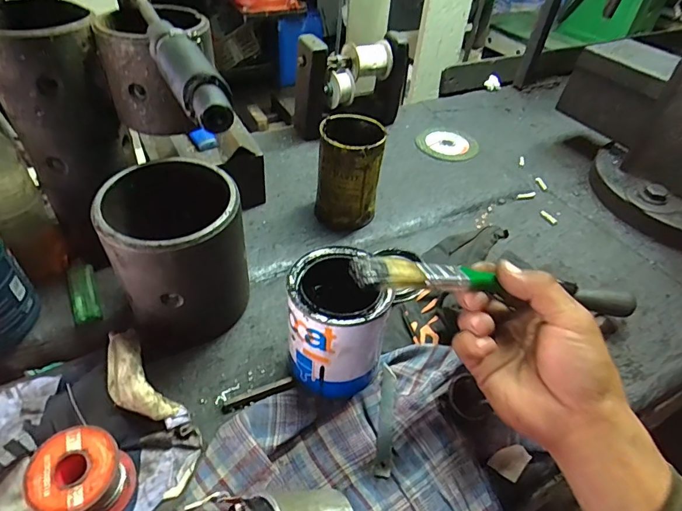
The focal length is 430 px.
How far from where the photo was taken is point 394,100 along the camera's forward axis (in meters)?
0.707

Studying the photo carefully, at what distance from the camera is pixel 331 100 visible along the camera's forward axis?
640 mm

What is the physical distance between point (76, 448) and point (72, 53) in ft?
0.952

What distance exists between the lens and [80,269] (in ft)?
1.452

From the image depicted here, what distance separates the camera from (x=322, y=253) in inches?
14.21

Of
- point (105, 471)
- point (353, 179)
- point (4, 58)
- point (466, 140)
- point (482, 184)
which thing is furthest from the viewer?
point (466, 140)

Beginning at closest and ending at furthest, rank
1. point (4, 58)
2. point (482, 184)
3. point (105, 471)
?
point (105, 471) < point (4, 58) < point (482, 184)

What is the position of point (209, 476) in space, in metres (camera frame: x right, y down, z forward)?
(-0.096, 0.162, 0.316)

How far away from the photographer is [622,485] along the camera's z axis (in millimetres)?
265

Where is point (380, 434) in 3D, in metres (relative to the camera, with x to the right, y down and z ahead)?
(0.033, 0.148, 0.358)

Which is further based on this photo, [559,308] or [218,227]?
[218,227]

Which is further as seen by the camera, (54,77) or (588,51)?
(588,51)

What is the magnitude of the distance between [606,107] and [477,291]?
49.1cm

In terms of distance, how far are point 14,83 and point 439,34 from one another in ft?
2.571

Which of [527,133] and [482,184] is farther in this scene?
[527,133]

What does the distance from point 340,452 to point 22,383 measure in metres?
0.272

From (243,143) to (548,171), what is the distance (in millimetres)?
462

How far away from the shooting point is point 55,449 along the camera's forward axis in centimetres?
28.3

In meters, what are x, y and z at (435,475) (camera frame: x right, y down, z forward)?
(0.073, 0.169, 0.333)

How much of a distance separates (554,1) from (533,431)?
795mm

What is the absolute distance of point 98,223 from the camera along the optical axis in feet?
1.050

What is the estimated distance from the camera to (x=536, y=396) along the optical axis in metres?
0.291

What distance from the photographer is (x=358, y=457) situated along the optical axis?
342mm
